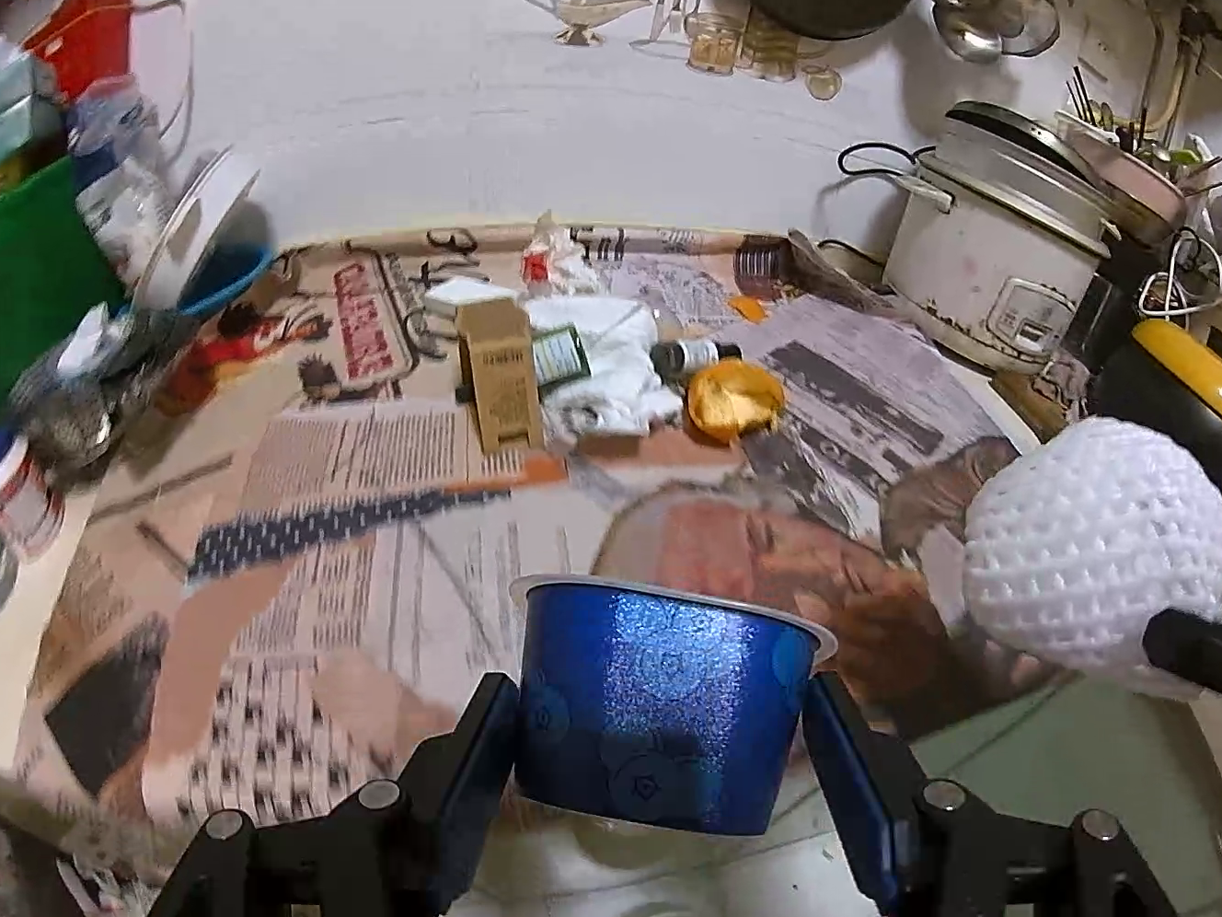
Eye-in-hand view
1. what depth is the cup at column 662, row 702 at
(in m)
Around 0.095 m.
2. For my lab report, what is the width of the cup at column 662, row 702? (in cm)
Just about 5.4 cm.
